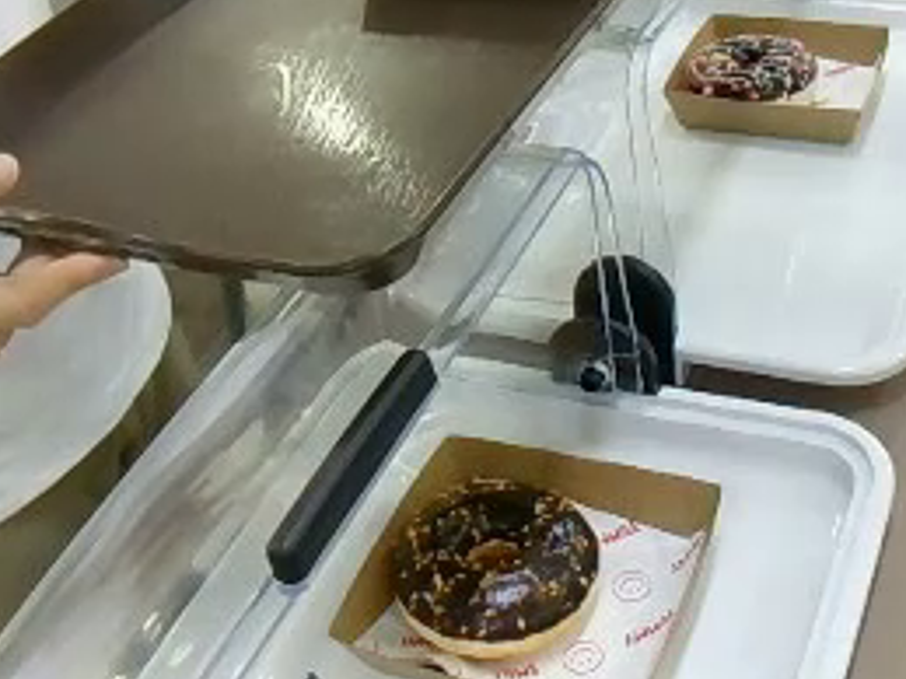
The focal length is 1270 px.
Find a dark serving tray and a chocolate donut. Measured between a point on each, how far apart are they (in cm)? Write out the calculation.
Dark serving tray: at (250, 106), depth: about 53.1 cm
Chocolate donut: at (498, 561), depth: about 55.5 cm
Difference across the image: about 22.6 cm
Depth difference = 55.5 - 53.1 = 2.4 cm
Distance = sqrt(difference across the image^2 + depth difference^2) = sqrt(22.6^2 + 2.4^2) = 22.7 cm
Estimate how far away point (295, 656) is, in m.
0.559
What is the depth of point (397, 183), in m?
0.457
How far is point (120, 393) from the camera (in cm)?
83.1
